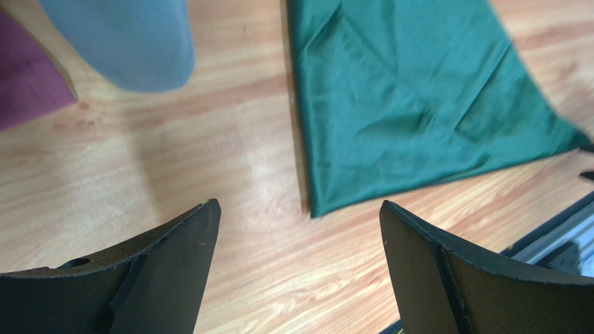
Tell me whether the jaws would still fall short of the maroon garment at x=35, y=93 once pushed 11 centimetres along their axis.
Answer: No
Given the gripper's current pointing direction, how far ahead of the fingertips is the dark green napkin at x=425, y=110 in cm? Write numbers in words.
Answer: Seventeen centimetres
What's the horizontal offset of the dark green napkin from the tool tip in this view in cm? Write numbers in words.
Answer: Right thirteen centimetres
